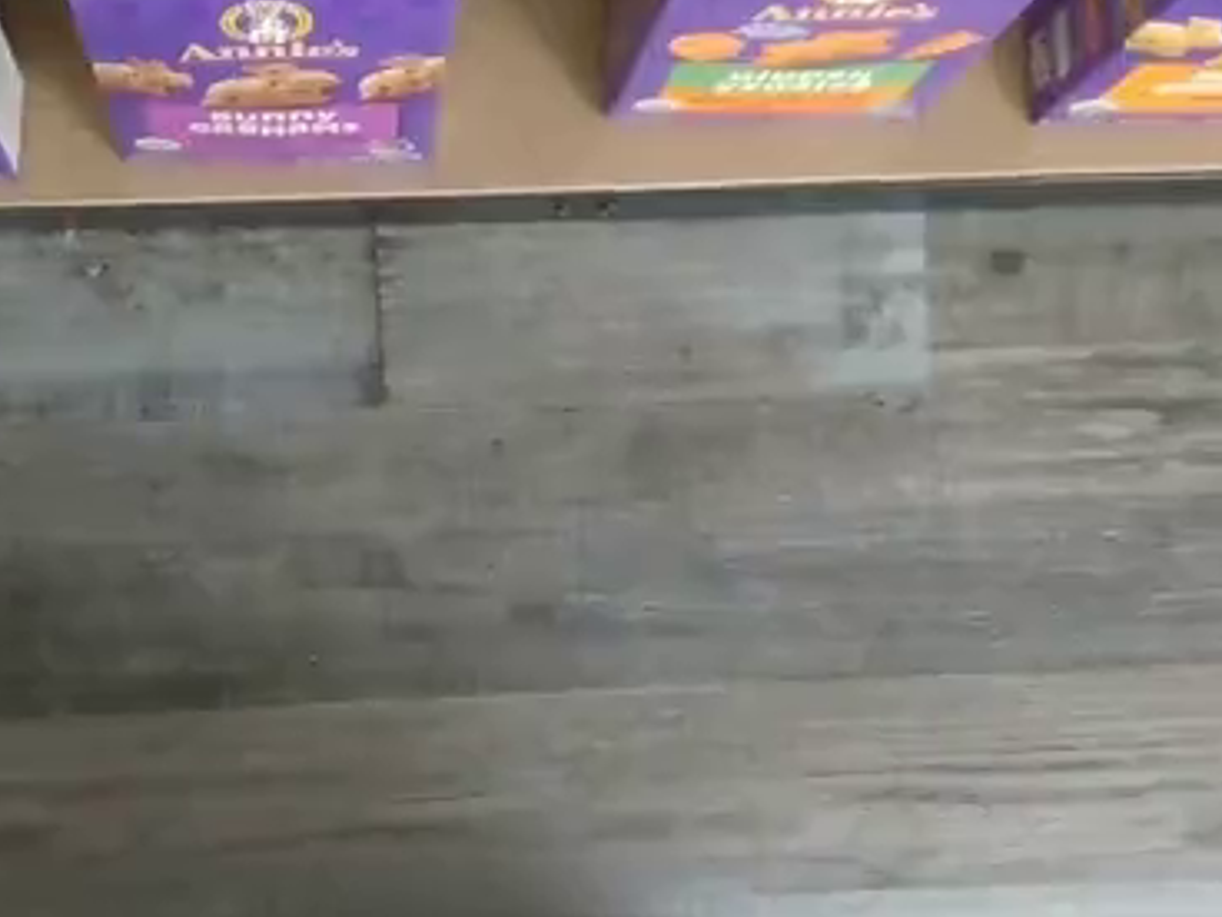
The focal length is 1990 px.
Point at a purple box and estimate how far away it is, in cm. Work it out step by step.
Location: (263, 8)
Edges: (74, 11), (456, 11)
Apparent size = 456 - 74 = 382 px
Actual size ≈ 13.8 cm
Depth = focal length · actual size / apparent size = 1990 · 13.8 / 382 = 71.9 cm
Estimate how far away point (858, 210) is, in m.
0.972
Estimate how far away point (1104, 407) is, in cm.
96.8
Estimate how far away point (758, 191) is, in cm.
93.0
